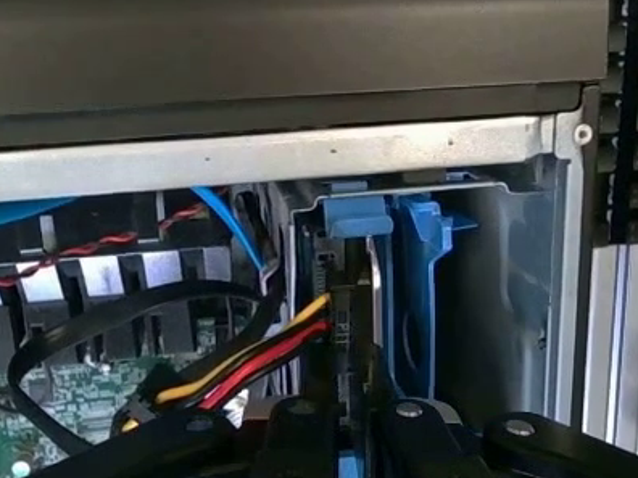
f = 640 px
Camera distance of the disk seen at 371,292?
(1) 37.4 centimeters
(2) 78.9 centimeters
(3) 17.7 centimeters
(3)
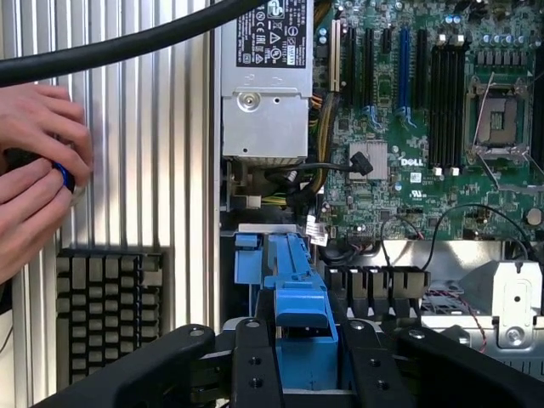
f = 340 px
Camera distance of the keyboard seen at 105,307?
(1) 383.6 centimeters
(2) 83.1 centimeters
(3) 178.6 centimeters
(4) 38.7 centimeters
(4)
